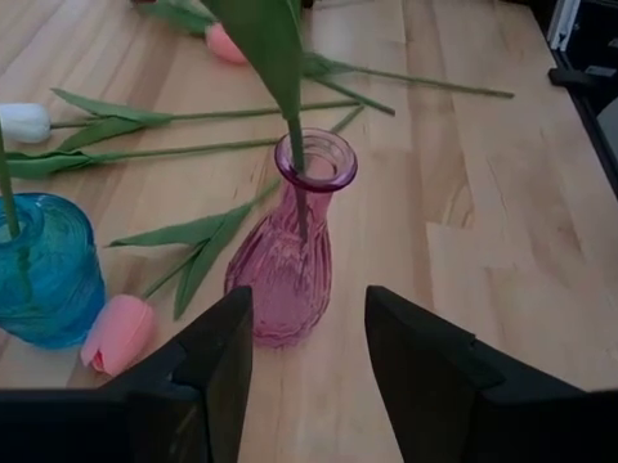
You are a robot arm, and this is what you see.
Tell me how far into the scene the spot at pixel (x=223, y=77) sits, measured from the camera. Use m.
0.414 metres

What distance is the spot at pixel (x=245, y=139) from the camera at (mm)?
372 millimetres

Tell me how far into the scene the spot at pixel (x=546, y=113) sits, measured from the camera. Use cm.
48.1 centimetres

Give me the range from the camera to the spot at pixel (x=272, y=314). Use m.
0.257 metres

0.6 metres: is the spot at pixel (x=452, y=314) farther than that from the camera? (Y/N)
N

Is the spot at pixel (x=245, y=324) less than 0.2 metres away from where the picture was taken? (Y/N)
Y

